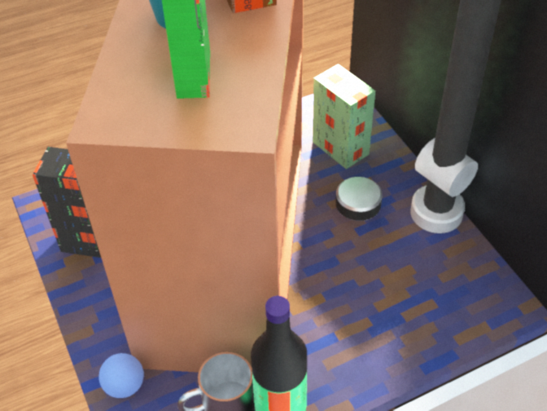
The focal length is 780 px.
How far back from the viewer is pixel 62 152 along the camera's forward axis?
1285 mm

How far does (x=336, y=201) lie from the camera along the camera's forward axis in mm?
1442

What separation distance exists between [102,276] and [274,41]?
0.59 m

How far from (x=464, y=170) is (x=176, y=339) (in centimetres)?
54.8

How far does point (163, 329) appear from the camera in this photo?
3.783 ft

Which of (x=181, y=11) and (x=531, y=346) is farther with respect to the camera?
(x=531, y=346)

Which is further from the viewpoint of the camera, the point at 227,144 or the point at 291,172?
the point at 291,172

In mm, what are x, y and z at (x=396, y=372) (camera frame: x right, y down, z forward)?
(193, 263, 1235)

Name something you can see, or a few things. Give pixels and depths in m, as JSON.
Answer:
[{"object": "ball", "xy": [120, 375], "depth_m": 1.173}, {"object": "mug", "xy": [223, 384], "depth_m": 1.224}, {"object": "box", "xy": [64, 203], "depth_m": 1.294}]

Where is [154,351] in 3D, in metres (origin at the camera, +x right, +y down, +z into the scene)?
(-0.182, 0.222, 1.204)

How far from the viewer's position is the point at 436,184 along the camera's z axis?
1.34 m

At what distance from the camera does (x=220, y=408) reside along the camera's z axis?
1132mm

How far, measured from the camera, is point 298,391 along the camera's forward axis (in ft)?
3.51

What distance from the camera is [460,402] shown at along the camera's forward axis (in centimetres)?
104.4

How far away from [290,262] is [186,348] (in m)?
0.26

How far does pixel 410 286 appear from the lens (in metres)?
1.34

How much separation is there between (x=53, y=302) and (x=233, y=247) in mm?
485
